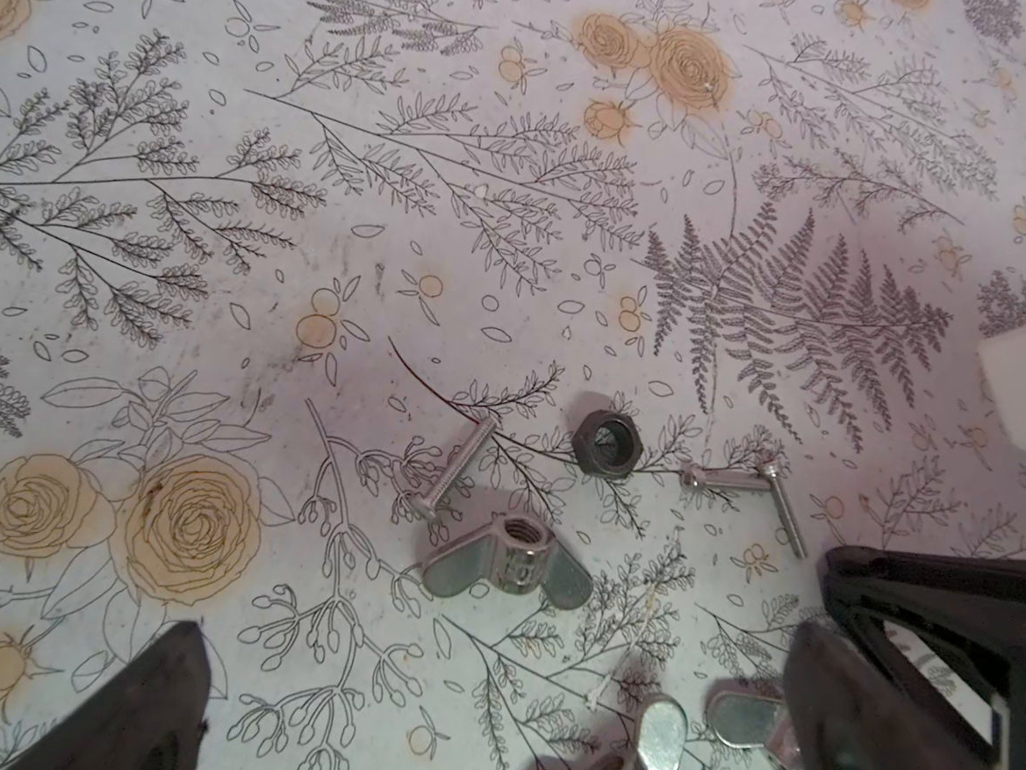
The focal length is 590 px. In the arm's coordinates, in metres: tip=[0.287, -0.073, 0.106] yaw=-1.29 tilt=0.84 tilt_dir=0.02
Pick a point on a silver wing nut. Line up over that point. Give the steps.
Silver wing nut: pixel (507, 557)
Spot straight below the gripper: (419, 588)
Offset right in the image ≈ 0.024 m
Offset up in the image ≈ 0.009 m
Image right, in the arm's axes = (cos(yaw), sin(yaw)) = (cos(-1.29), sin(-1.29)) = (0.277, -0.961)
Image up, in the arm's axes = (-sin(yaw), cos(yaw)) = (0.961, 0.277)
Move = offset right × image right + offset up × image up = 0.024 × (0.277, -0.961) + 0.009 × (0.961, 0.277) = (0.015, -0.021) m
New position = tip + move = (0.287, -0.073) + (0.015, -0.021) = (0.302, -0.094) m
Distance to move = √(0.015² + (-0.021)²) = 0.026 m
Lined up already (within 0.02 m)? 0.026 ≥ 0.02, so no
